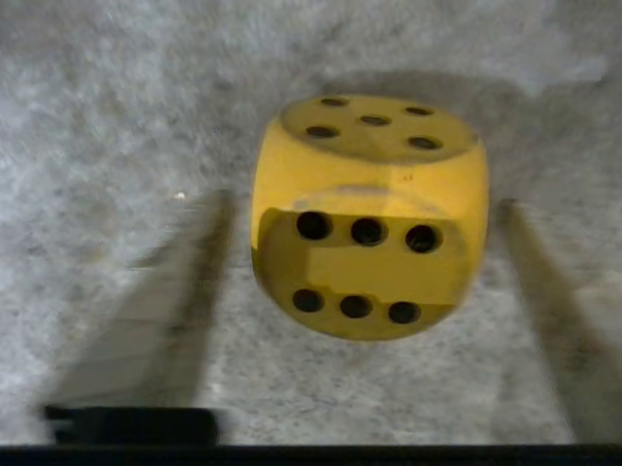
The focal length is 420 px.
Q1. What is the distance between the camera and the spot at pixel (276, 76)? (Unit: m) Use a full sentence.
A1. In this image, the depth of the spot at pixel (276, 76) is roughly 0.123 m.

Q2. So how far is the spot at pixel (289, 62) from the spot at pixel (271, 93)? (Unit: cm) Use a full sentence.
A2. Measured in 3D, the distance from the spot at pixel (289, 62) to the spot at pixel (271, 93) is 1.1 cm.

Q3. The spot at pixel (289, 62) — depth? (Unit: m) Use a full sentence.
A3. The spot at pixel (289, 62) appears at a camera distance of 0.120 m.

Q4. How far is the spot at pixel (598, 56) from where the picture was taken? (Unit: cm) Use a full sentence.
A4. Seen from the camera, the spot at pixel (598, 56) lies at a depth of 10.6 cm.

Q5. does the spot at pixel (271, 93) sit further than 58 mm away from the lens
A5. yes

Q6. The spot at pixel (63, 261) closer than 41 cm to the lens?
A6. yes

